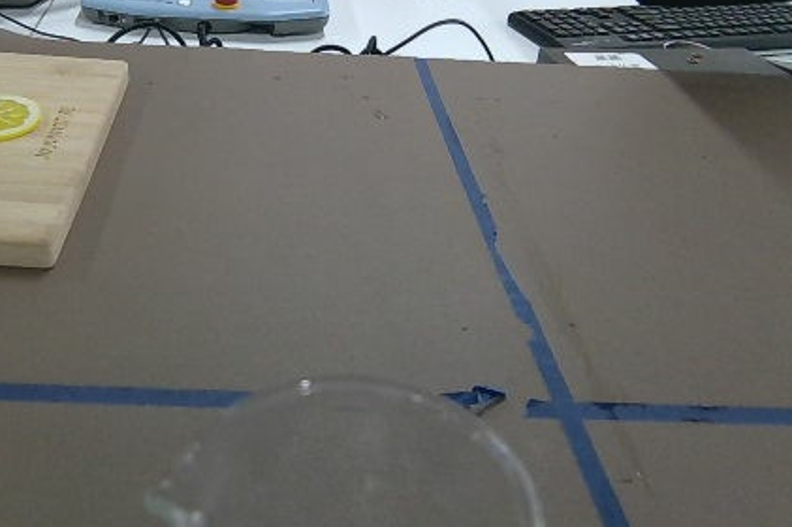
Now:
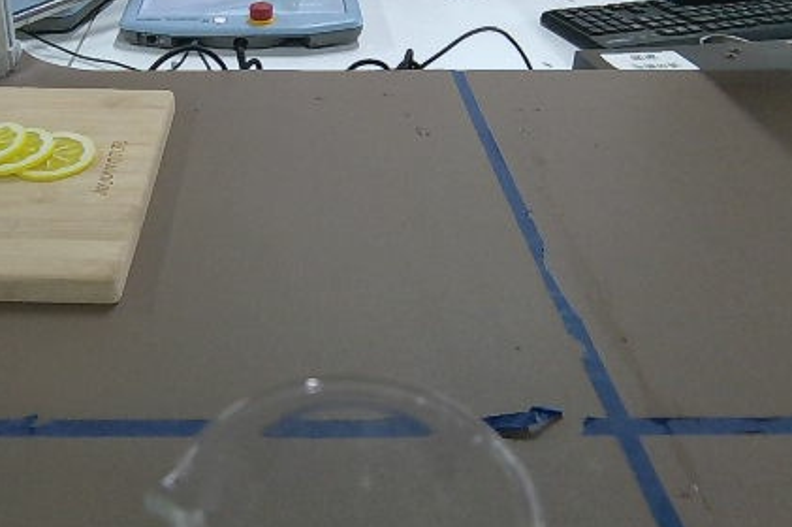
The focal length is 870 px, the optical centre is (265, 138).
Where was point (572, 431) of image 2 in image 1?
[515, 413]
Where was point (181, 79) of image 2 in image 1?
[137, 52]
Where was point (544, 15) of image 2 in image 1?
[511, 16]
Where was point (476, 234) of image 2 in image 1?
[429, 216]
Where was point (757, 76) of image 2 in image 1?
[718, 78]
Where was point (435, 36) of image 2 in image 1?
[401, 28]
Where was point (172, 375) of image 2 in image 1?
[103, 342]
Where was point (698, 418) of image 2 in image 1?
[644, 405]
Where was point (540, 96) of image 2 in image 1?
[501, 87]
